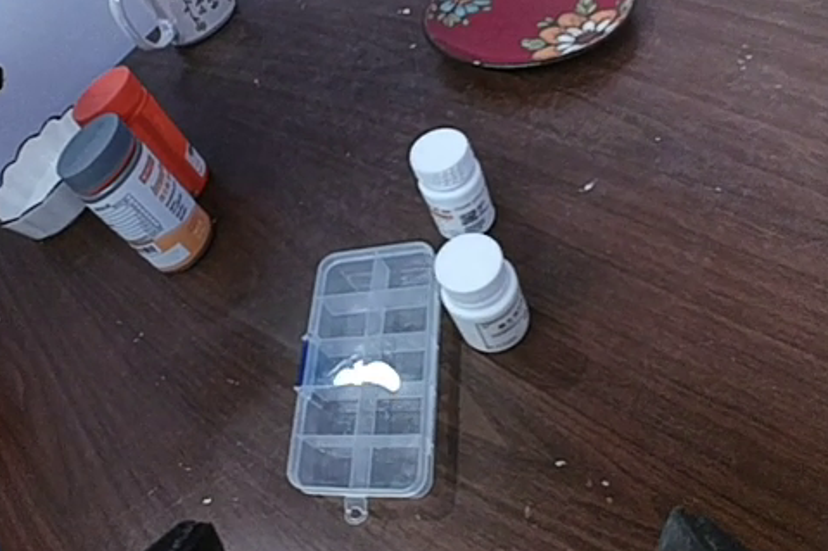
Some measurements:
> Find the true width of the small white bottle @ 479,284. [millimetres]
32 millimetres
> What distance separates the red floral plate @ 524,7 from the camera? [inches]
16.4 inches
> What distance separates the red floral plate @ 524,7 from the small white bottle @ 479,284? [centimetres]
27.2 centimetres
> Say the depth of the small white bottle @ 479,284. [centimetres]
23.3 centimetres
